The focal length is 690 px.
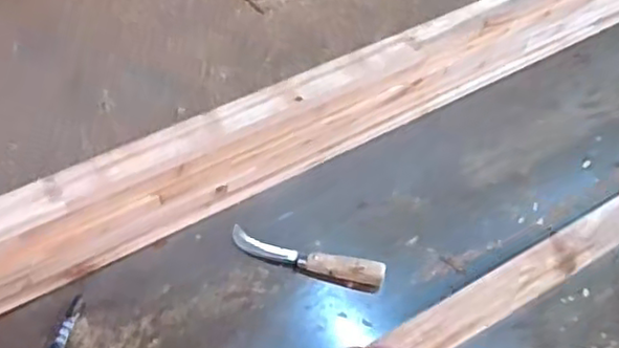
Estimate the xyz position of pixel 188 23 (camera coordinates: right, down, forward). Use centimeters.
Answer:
(-39.6, -49.1, 220.0)

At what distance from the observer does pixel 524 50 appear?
1.009 m

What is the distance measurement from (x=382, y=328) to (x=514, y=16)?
463mm

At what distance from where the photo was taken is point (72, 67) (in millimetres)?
2054

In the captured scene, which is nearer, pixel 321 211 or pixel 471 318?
pixel 471 318

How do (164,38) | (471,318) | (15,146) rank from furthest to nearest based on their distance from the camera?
1. (164,38)
2. (15,146)
3. (471,318)

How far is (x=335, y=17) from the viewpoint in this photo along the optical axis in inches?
92.48

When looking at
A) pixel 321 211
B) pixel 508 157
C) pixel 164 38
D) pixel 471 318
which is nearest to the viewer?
pixel 471 318

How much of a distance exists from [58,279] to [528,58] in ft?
2.330

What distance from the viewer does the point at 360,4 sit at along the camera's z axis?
7.895ft

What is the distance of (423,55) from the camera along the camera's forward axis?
2.810 ft

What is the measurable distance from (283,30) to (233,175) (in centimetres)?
152.9

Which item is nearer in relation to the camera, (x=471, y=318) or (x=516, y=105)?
(x=471, y=318)

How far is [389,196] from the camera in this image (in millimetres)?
865

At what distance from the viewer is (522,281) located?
784 millimetres

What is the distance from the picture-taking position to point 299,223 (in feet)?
2.705

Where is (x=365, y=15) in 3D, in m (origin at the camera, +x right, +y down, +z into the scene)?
(0.189, -0.548, 2.386)

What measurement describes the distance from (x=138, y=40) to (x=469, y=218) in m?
1.535

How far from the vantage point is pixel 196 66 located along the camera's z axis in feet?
6.880

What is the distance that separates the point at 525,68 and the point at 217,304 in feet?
1.867

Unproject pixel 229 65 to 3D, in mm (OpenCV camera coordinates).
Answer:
(-249, -340, 2130)

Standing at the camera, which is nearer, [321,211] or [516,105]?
[321,211]

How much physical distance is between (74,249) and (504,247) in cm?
49.0
